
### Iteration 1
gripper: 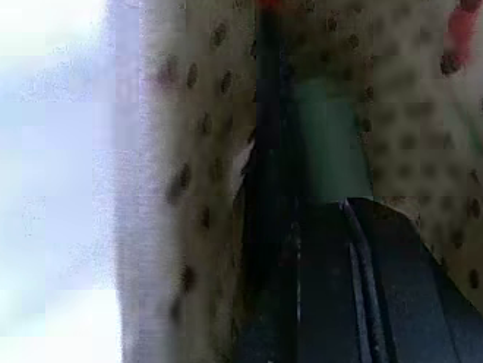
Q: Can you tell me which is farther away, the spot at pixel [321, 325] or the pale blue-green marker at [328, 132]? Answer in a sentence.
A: The pale blue-green marker at [328, 132] is more distant.
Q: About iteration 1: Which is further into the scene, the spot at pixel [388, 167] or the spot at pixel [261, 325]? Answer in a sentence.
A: The spot at pixel [388, 167] is further away.
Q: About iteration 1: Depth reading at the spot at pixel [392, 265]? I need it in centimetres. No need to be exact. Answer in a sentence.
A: Its depth is about 7 cm.

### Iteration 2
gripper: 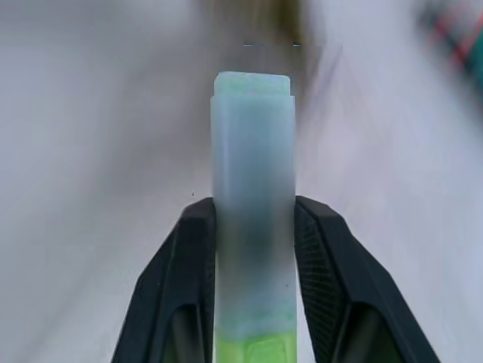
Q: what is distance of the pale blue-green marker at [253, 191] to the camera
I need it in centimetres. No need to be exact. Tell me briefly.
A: About 9 cm.
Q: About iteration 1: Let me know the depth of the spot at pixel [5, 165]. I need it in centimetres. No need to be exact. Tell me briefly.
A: Maybe 16 cm.
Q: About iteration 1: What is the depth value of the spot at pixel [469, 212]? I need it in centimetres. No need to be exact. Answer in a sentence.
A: I'd say 9 cm.
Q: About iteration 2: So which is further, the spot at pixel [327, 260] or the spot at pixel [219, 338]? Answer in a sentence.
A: That would be the spot at pixel [219, 338].
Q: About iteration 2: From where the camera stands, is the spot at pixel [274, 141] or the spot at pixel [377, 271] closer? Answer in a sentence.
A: It's the spot at pixel [377, 271].
